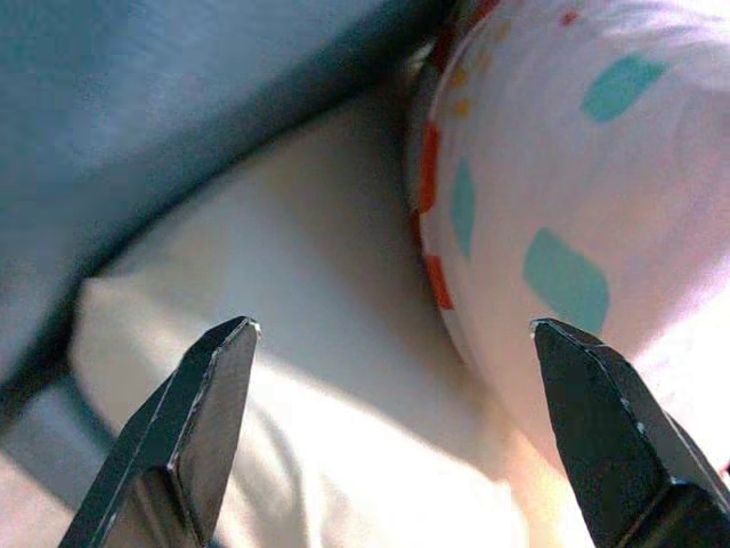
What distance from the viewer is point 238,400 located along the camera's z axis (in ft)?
0.321

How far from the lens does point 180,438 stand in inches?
2.74

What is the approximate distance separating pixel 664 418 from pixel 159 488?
78 mm

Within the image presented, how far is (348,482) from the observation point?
253 mm

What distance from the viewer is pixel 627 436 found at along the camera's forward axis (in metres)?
0.073

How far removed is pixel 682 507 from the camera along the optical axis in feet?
0.211

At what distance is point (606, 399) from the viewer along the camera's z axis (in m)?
0.080

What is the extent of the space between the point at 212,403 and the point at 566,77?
211mm

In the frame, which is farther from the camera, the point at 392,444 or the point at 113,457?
the point at 392,444

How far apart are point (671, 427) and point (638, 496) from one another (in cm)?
1.2

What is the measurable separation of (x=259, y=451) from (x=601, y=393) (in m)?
0.222

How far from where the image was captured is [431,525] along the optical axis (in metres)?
0.262

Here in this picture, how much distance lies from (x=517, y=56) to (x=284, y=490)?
269mm

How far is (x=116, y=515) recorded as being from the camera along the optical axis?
0.197 ft

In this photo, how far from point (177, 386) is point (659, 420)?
0.258 feet

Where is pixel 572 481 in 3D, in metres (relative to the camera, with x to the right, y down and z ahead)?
(0.039, 0.040, 0.089)

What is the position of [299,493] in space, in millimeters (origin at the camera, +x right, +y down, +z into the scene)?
(-39, 123, 258)

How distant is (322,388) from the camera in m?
0.270

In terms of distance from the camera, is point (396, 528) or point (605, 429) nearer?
point (605, 429)

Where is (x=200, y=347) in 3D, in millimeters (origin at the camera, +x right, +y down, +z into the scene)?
(-32, 14, 88)
